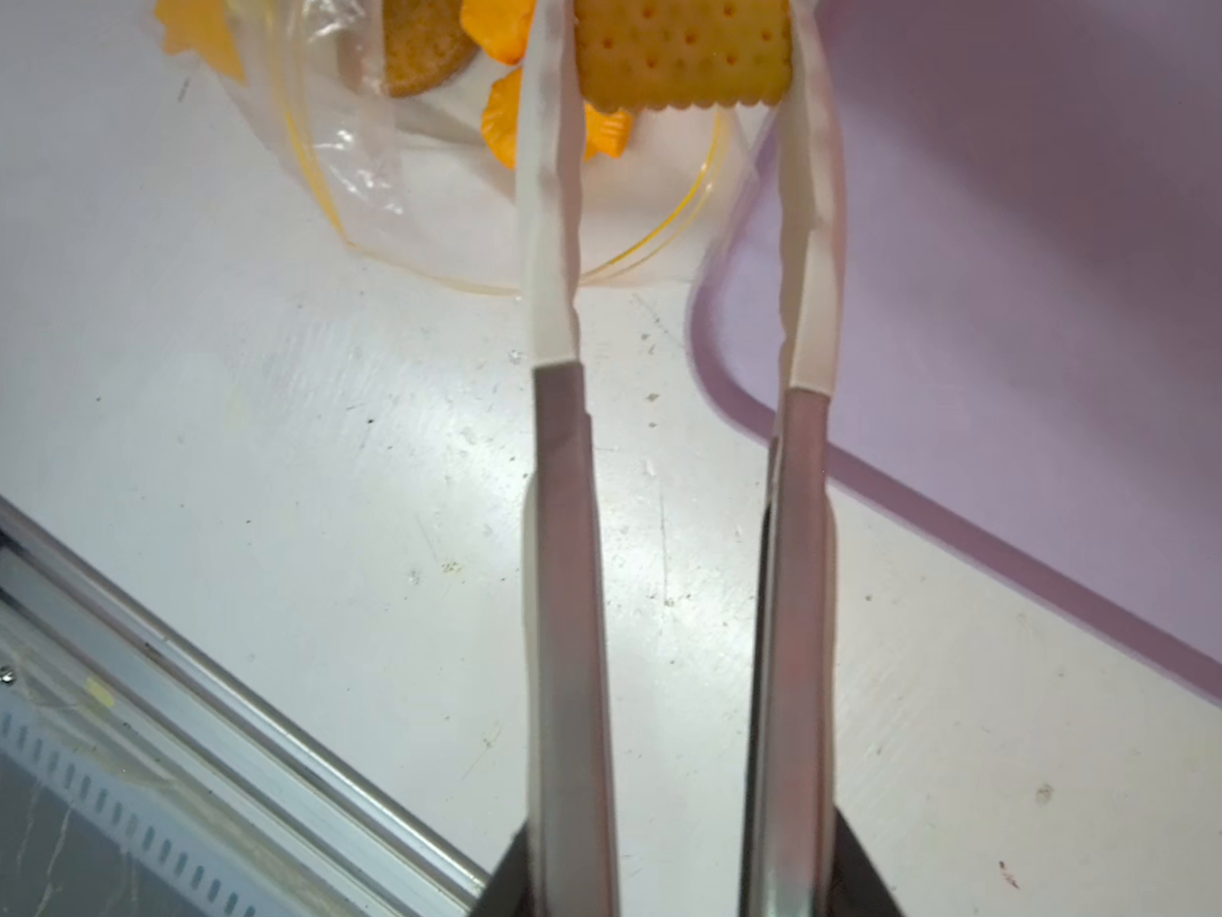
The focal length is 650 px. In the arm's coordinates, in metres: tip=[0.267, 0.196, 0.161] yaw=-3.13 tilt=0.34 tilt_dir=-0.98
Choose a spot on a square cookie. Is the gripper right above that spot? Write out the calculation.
Square cookie: pixel (684, 15)
Spot straight below the gripper: (776, 537)
Offset right in the picture ~ -0.016 m
Offset up in the picture ~ 0.127 m
Picture right, in the arm's axes = (cos(yaw), sin(yaw)) = (cos(-3.13), sin(-3.13)) = (-1.000, -0.012)
Picture up, in the arm's axes = (-sin(yaw), cos(yaw)) = (0.012, -1.000)
Move = offset right * picture right + offset up * picture up = -0.016 * (-1.000, -0.012) + 0.127 * (0.012, -1.000) = (0.018, -0.127) m
Target = tip + move = (0.267, 0.196) + (0.018, -0.127) = (0.285, 0.069) m
Length of the move = sqrt(0.018**2 + (-0.127)**2) = 0.128 m
Lined up (within 0.02 m)? 0.128 >= 0.02, so no
